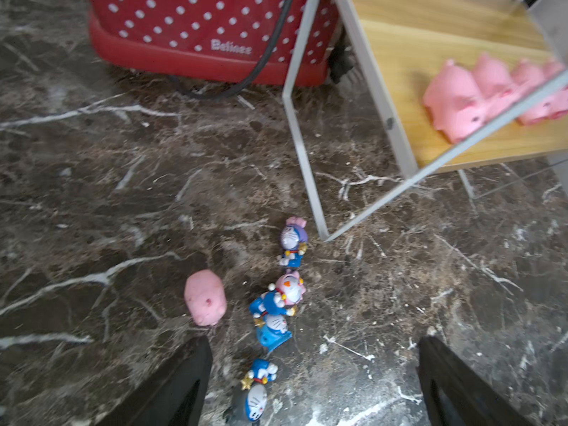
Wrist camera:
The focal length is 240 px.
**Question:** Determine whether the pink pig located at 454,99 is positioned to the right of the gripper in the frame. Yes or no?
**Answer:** Yes.

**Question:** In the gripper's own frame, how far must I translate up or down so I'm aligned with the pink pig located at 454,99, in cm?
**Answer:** up 8.0

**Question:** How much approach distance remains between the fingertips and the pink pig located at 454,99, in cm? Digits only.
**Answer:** 10.1

